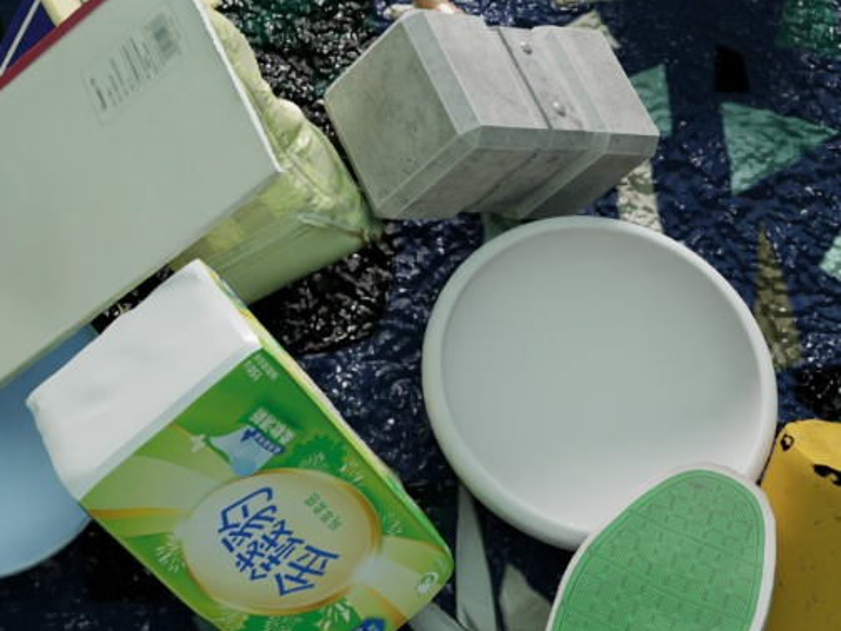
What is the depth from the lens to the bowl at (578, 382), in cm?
78.9
